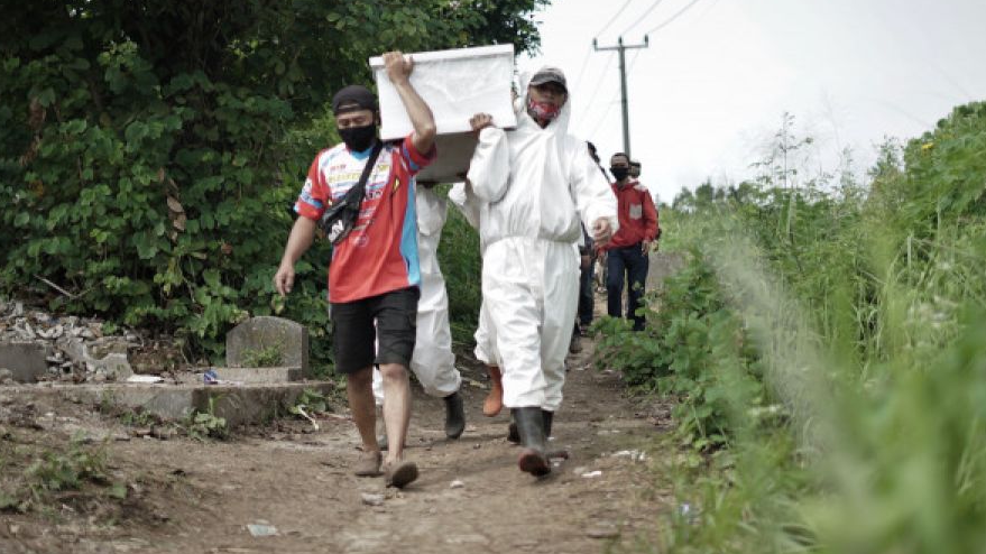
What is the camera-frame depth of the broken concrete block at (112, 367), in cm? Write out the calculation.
Opposite edges: (92, 367), (132, 367)
True size parallel to the image plane: about 26.4 cm
Apparent size = 132 - 92 = 40 px
Focal length: about 1250 px
Depth = focal length * true size / apparent size = 1250 * 26.4 / 40 = 825.0 cm
